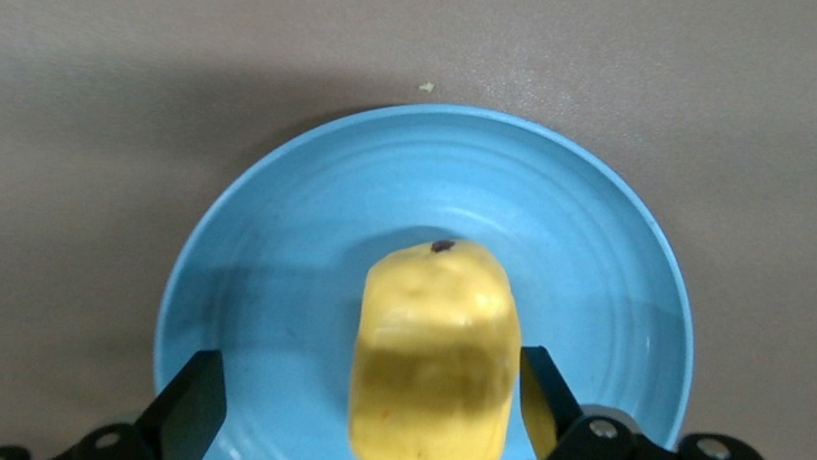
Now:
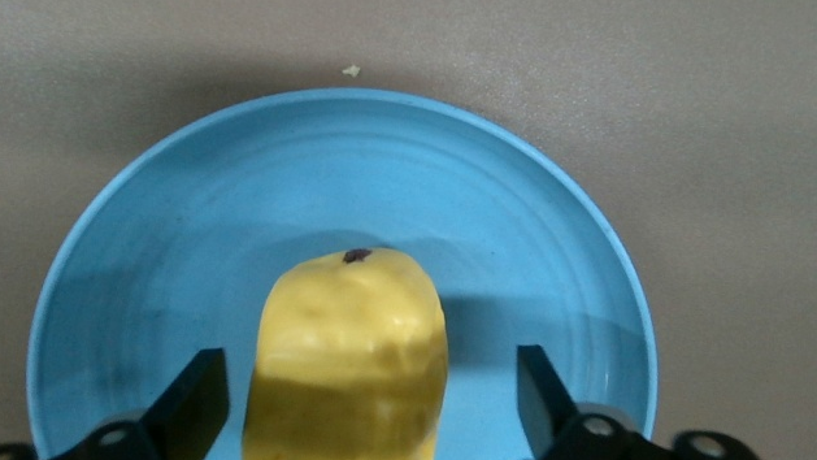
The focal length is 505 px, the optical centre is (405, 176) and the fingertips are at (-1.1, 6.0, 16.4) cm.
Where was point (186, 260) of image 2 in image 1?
[283, 252]
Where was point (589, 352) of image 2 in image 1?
[630, 330]
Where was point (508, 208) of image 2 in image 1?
[562, 205]
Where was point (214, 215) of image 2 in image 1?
[307, 213]
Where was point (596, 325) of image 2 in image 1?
[637, 307]
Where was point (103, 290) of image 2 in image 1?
[215, 277]
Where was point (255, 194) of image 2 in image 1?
[342, 194]
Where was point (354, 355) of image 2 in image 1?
[452, 328]
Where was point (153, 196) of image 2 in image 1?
[259, 197]
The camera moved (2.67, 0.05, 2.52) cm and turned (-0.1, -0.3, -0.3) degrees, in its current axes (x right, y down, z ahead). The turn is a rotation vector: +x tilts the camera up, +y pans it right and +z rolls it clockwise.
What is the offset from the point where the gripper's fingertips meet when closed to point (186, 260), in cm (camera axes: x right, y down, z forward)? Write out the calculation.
Same point in image 1: (283, 252)
Lens distortion: small
Without the rotation = (283, 252) rotated by (0.1, 0.3, 0.3) degrees = (285, 250)
Shift in x = 285 − 186 = 99 px
Pixels from centre = 285 − 405 = -120 px
Depth = (focal length × move right − pixels from centre × move ahead) ÷ shift = (505 × 2.67 − (-120) × 2.52) ÷ 99 = (1348.35 − (-302.4)) ÷ 99 = 1650.75 ÷ 99 = 16.7 cm
Right of the camera = (x − centre x) × depth ÷ focal length = (186 − 405) × 16.7 ÷ 505 = -7.2 cm
Down from the camera = (y − centre y) × depth ÷ focal length = (260 − 176) × 16.7 ÷ 505 = 2.8 cm
From the fingertips = (right, down, depth) − fingertips = (-7.2, 2.8, 16.7) − (-1.1, 6.0, 16.4) = (-6.1, -3.2, 0.3) cm
Between the fingers? no
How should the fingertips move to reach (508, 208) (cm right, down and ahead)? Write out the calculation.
Same point in image 1: (562, 205)
Lens distortion: small
Without the rotation = (562, 205) rotated by (0.1, 0.3, 0.3) degrees = (565, 205)
Shift in x = 565 − 508 = 57 px
Pixels from centre = 565 − 405 = 160 px
Depth = (focal length × move right − pixels from centre × move ahead) ÷ shift = (505 × 2.67 − 160 × 2.52) ÷ 57 = (1348.35 − 403.2) ÷ 57 = 945.15 ÷ 57 = 16.6 cm
Right of the camera = (x − centre x) × depth ÷ focal length = (508 − 405) × 16.6 ÷ 505 = 3.4 cm
Down from the camera = (y − centre y) × depth ÷ focal length = (208 − 176) × 16.6 ÷ 505 = 1.1 cm
From the fingertips = (right, down, depth) − fingertips = (3.4, 1.1, 16.6) − (-1.1, 6.0, 16.4) = (4.5, -4.9, 0.2) cm
Between the fingers? no
